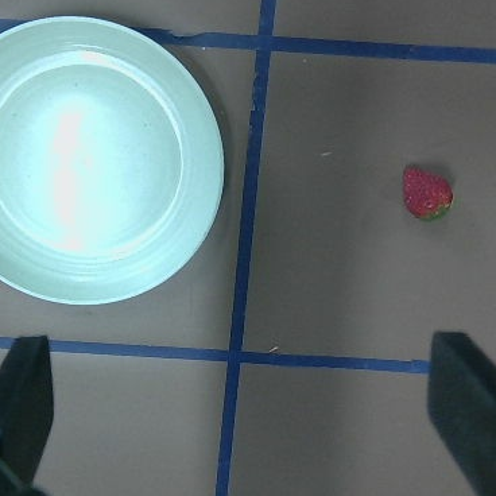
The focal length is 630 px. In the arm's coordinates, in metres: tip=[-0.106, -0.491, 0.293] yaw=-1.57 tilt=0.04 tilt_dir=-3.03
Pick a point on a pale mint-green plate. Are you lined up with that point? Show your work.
Pale mint-green plate: at (77, 152)
Where the gripper would land: (217, 153)
Gap right in the picture ≈ -0.097 m
Gap up in the picture ≈ 0.000 m
Picture right, in the arm's axes = (cos(yaw), sin(yaw)) = (cos(-1.57), sin(-1.57)) = (0.001, -1.000)
Picture up, in the arm's axes = (-sin(yaw), cos(yaw)) = (1.000, 0.001)
Move = gap right × picture right + gap up × picture up = -0.097 × (0.001, -1.000) + 0.000 × (1.000, 0.001) = (0.000, 0.097) m
New position = tip + move = (-0.106, -0.491) + (0.000, 0.097) = (-0.106, -0.394) m
Length of the move = √(0.000² + 0.097²) = 0.097 m
Lined up (within 0.02 m)? 0.097 ≥ 0.02, so no
